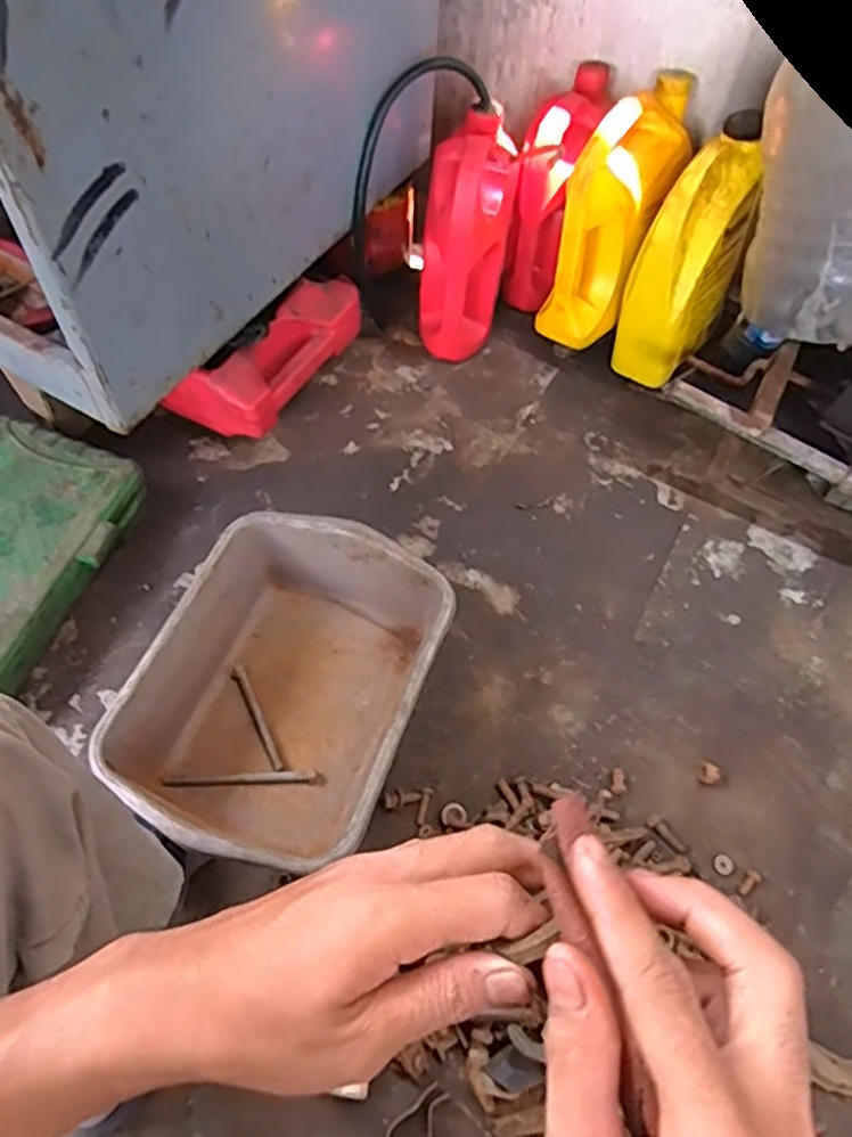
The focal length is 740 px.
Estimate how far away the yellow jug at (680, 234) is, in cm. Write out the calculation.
Edges: (749, 109), (637, 385)
True size ≈ 41.5 cm
Size in the image = √((749 - 637)² + (385 - 109)²) = 298 px
Distance from the camera = focal length · true size / size in the image = 740 · 41.5 / 298 = 103.1 cm
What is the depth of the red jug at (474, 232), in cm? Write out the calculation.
Edges: (494, 102), (454, 362)
True size ≈ 37.1 cm
Size in the image = √((494 - 454)² + (362 - 102)²) = 263 px
Distance from the camera = focal length · true size / size in the image = 740 · 37.1 / 263 = 104.4 cm
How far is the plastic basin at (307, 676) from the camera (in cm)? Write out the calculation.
Edges: (381, 533), (185, 849)
True size ≈ 39.2 cm
Size in the image = √((381 - 185)² + (849 - 533)²) = 372 px
Distance from the camera = focal length · true size / size in the image = 740 · 39.2 / 372 = 78.0 cm
